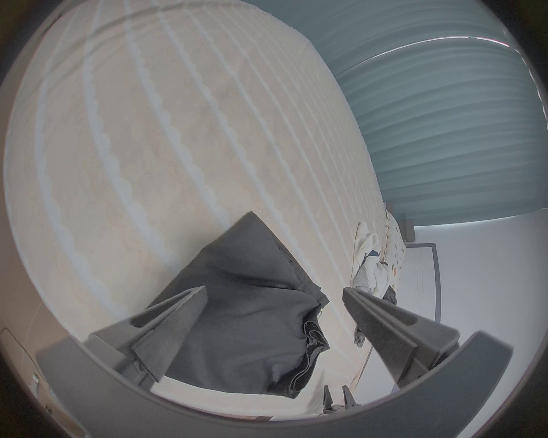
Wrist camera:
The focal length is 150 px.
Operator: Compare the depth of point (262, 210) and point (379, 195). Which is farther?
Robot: point (379, 195)
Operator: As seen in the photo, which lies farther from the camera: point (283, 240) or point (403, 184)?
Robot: point (403, 184)
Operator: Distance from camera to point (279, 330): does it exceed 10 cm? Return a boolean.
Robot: true
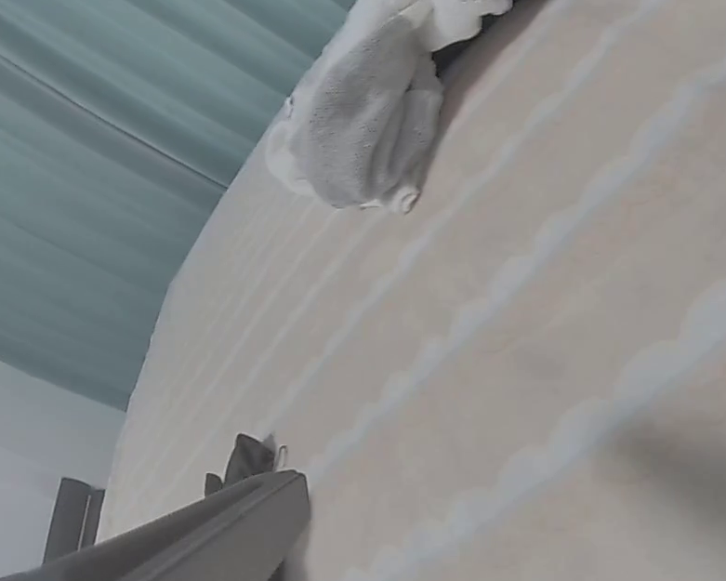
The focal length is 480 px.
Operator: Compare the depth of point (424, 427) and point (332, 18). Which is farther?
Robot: point (332, 18)
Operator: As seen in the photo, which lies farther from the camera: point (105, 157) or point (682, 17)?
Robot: point (105, 157)
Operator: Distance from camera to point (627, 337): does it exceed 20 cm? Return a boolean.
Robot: false
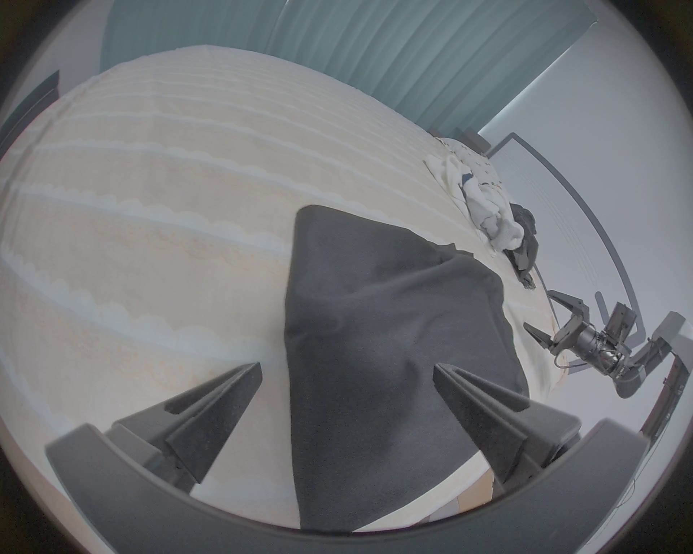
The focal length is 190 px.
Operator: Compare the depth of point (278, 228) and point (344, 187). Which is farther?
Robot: point (344, 187)
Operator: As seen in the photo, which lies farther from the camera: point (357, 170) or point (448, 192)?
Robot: point (448, 192)
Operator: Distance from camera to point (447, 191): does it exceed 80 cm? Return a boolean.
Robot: false
